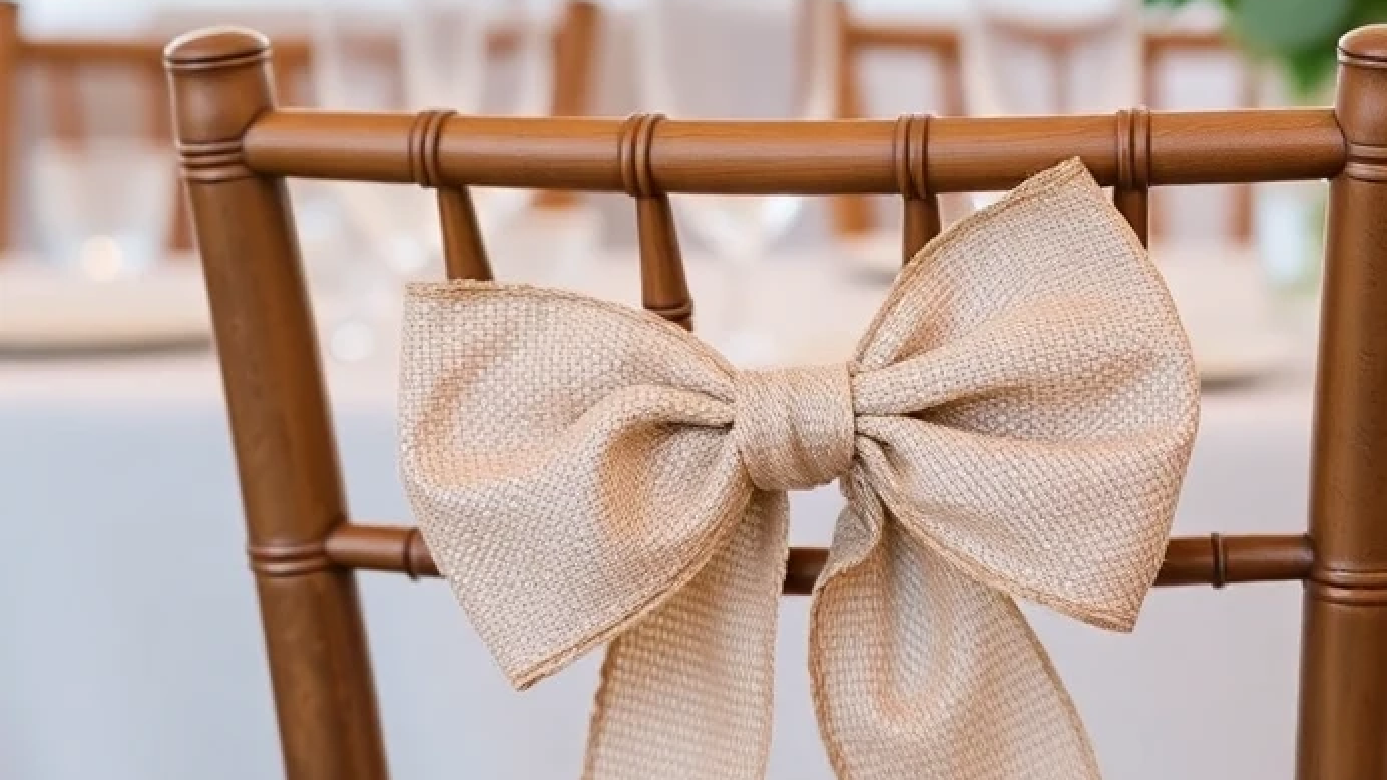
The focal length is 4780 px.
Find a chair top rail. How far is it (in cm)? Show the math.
Pixel: (788, 149)
Edge pixels: (189, 149), (1337, 149)
Size in the image = 1337 - 189 = 1148 px
Actual size ~ 35.8 cm
Distance = focal length * actual size / size in the image = 4780 * 35.8 / 1148 = 149.1 cm
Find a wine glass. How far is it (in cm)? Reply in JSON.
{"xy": [734, 47], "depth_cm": 210.6}
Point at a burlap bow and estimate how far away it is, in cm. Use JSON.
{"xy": [904, 646], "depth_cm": 154.5}
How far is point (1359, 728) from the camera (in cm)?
155.0
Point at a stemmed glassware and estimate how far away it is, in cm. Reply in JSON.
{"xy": [427, 49], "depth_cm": 220.8}
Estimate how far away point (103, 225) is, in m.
2.535
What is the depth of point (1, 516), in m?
1.970
